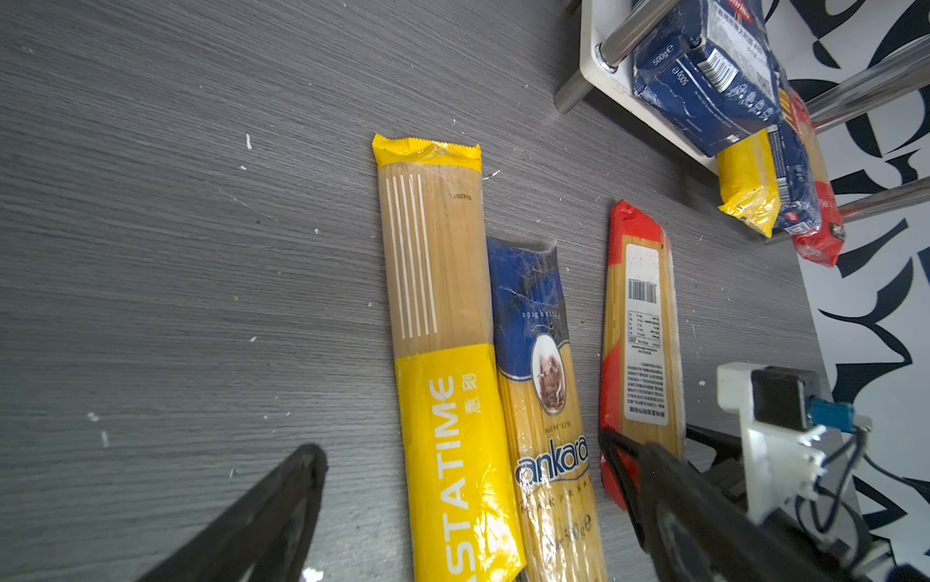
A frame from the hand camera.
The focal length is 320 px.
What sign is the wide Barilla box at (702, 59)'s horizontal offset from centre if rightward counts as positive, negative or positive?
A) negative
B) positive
B
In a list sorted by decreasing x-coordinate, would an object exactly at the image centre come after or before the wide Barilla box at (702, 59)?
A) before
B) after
B
